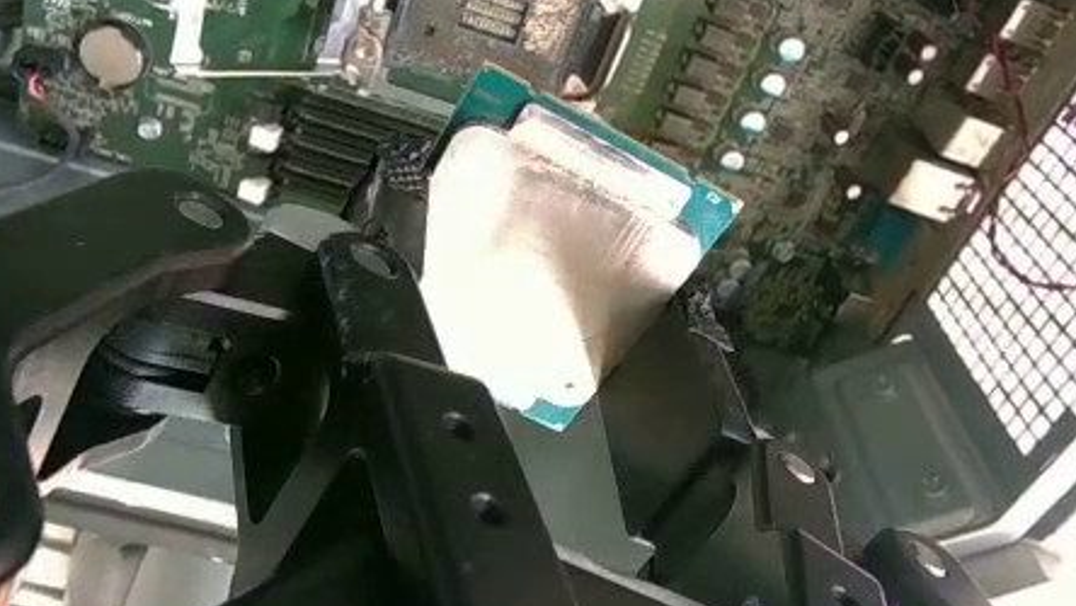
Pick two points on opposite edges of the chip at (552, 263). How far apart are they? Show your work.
Physical size ≈ 4.0 cm
Edge pixels: (427, 189), (648, 320)
Size in the image = sqrt((648 - 427)^2 + (320 - 189)^2) = 257 px
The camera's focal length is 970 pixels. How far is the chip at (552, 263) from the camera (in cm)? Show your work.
Depth = focal length * physical size / size in the image = 970 * 4.0 / 257 = 15.1 cm
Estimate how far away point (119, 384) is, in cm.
10.0
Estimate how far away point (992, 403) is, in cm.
27.7
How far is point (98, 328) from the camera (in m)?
0.087
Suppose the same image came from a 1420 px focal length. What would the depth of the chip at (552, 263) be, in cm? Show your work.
Depth = focal length * physical size / size in the image = 1420 * 4.0 / 257 = 22.1 cm
